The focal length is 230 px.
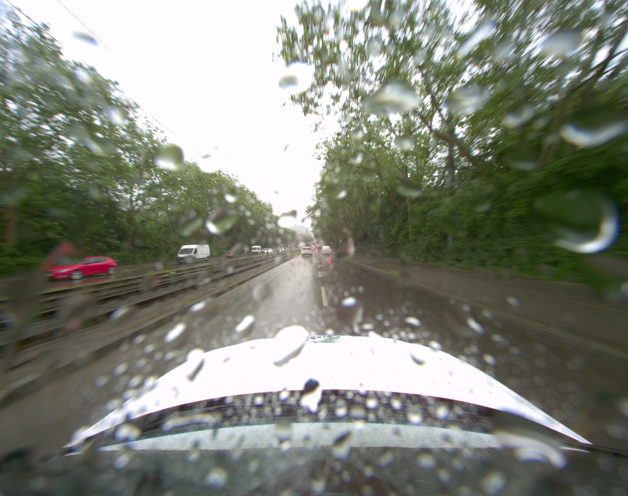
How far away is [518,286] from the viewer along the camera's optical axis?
24.0ft

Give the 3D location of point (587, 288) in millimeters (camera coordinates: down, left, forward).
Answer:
(1151, -7474, 6531)

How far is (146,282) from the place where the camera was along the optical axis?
10.5 metres

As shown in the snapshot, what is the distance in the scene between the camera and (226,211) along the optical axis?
4912 cm

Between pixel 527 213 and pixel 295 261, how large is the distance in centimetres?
2028

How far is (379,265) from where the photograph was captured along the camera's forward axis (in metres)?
17.6

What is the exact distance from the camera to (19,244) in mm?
17591

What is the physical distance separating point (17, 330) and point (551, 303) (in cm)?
1102

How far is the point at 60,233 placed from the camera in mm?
20134

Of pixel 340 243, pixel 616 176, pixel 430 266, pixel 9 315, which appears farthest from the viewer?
pixel 340 243

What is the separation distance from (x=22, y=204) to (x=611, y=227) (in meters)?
35.1

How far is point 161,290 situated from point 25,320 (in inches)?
156

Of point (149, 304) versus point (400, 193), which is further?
point (400, 193)

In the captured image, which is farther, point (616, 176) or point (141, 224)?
point (141, 224)

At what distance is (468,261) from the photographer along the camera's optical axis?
1227 centimetres

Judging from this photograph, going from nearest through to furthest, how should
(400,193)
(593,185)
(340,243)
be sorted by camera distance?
(593,185), (400,193), (340,243)

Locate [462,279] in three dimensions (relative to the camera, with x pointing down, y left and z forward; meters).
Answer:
(1.27, -5.63, 9.20)

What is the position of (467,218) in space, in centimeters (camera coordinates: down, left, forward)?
(-137, -736, 1162)

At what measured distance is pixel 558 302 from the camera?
5414 millimetres

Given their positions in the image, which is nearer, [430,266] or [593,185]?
[593,185]

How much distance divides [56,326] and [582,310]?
10.7 meters

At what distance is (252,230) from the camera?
250 feet

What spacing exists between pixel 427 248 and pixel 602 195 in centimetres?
1014
